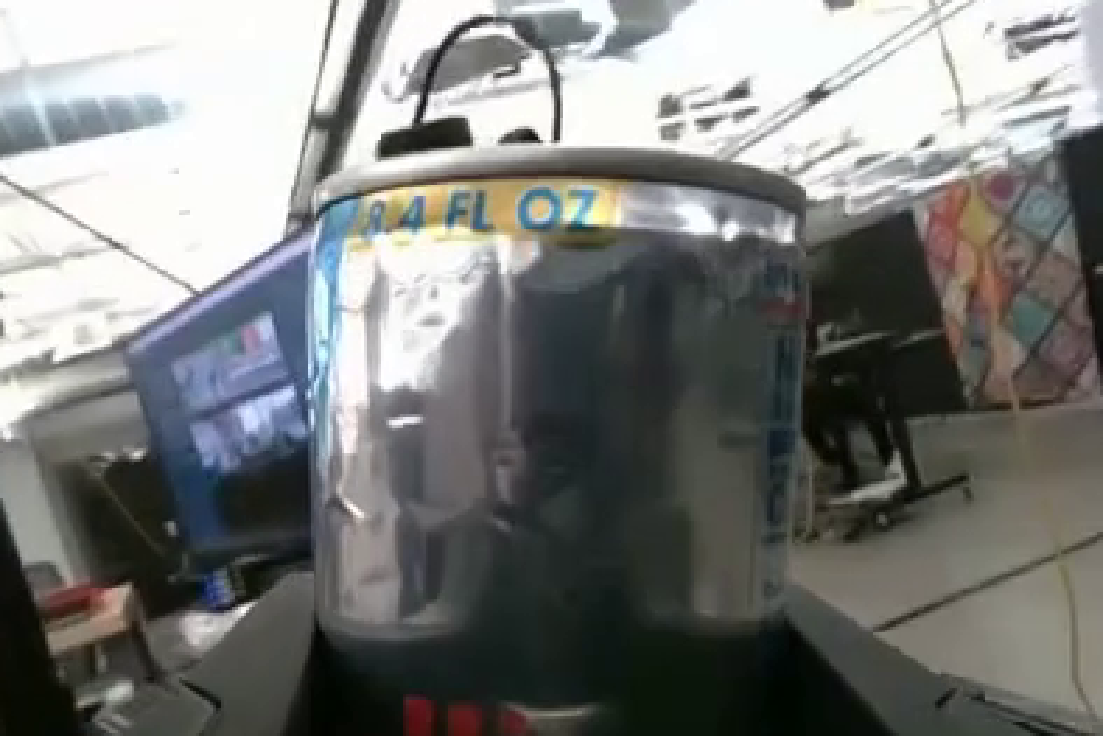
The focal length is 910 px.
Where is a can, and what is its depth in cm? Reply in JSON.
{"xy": [564, 295], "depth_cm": 7.6}
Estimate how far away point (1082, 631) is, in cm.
271.3
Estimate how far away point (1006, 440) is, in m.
4.97
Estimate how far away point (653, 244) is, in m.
0.08
